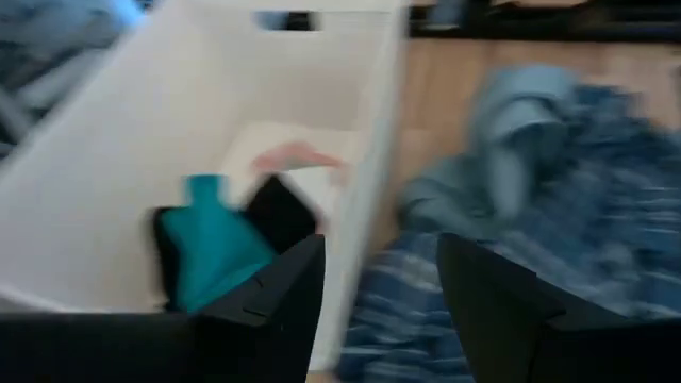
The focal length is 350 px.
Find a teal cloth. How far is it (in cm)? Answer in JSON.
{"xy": [526, 101], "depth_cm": 34.4}
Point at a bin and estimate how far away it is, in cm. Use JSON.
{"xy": [209, 83], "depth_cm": 49.5}
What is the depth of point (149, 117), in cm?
41.8
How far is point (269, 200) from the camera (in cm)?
38.0
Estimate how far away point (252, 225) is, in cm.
36.2
